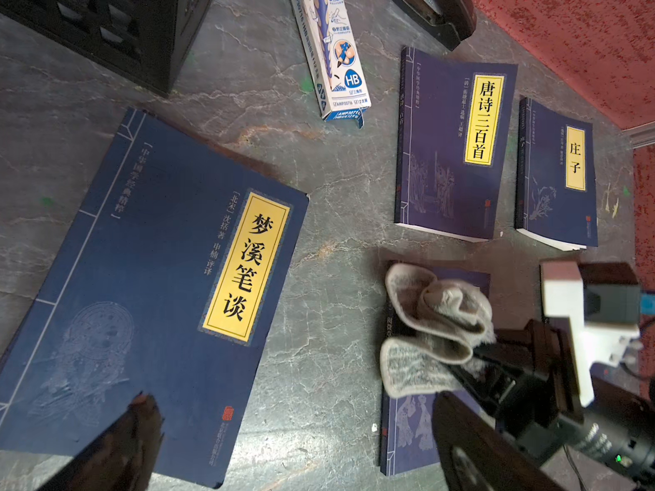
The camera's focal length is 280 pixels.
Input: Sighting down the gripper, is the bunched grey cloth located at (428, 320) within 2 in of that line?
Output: No.
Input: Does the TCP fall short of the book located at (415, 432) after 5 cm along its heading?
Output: Yes.
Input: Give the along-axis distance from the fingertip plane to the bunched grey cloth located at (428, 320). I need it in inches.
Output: About 5.2 in.
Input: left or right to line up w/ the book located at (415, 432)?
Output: Right, that's it.
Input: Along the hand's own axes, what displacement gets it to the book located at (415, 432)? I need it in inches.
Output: You'd move 4.5 in right, 7.3 in down and 4.2 in forward.
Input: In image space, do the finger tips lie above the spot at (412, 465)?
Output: Yes.
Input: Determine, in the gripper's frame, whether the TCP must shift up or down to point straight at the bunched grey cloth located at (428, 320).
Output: The gripper should go down.
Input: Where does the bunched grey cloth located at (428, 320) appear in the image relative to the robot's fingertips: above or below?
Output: In the image, the bunched grey cloth located at (428, 320) is above the robot's fingertips.
